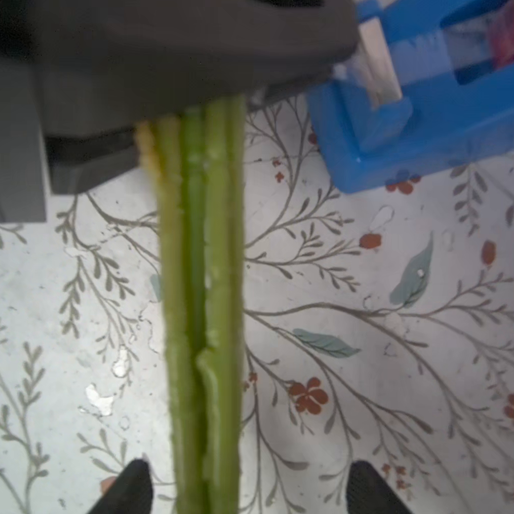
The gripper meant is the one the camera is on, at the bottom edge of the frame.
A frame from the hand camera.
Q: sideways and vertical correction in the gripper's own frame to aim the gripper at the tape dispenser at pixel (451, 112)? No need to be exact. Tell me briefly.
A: Go 6 cm right and 9 cm up.
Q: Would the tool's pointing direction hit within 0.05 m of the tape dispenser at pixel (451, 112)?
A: no
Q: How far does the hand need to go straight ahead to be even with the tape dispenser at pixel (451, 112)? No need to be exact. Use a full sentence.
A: The approach depth from the fingertips to the tape dispenser at pixel (451, 112) is about 6 cm.
